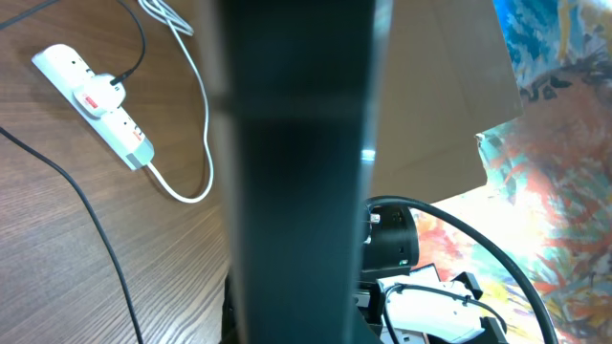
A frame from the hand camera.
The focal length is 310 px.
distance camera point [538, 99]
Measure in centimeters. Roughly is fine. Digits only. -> 215
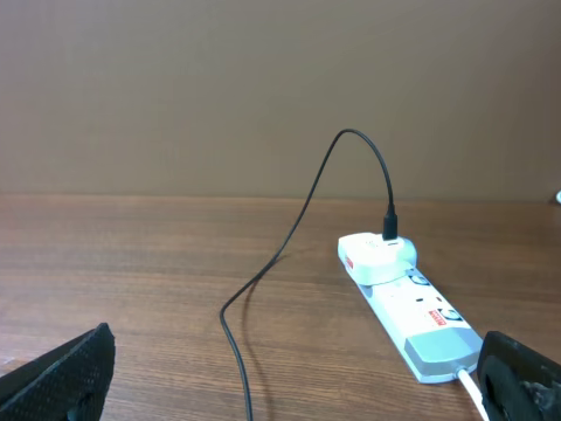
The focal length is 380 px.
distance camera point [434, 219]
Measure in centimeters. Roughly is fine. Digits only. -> 54
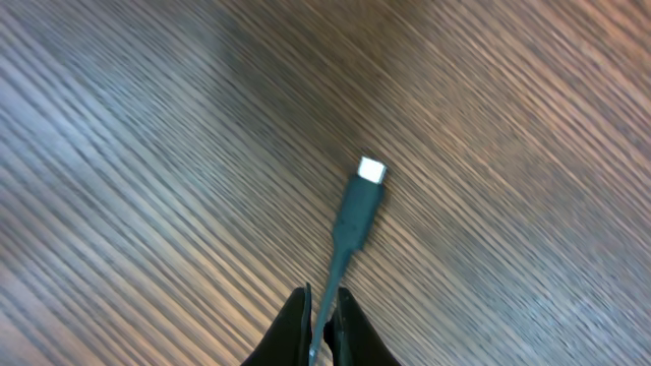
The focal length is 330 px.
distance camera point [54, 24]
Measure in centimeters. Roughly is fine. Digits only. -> 12
